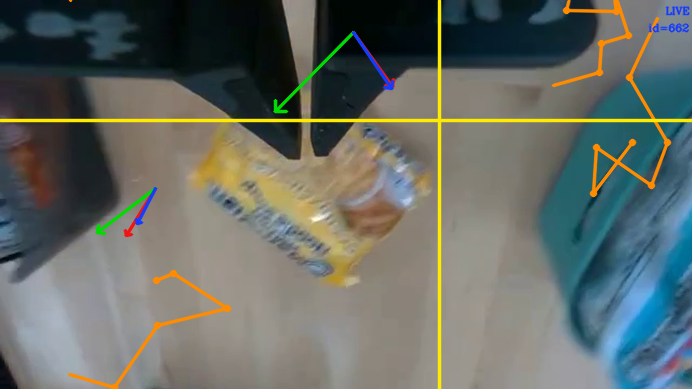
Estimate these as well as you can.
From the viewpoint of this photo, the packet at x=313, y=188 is 216 millimeters away.
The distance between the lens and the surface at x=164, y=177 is 265 millimeters.
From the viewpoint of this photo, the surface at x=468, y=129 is 217 millimeters away.
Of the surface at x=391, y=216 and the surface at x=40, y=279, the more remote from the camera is the surface at x=40, y=279.
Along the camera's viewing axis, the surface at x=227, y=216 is 271 millimeters out.
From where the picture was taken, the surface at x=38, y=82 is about 202 millimeters away.
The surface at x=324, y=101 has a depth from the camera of 70 millimeters.
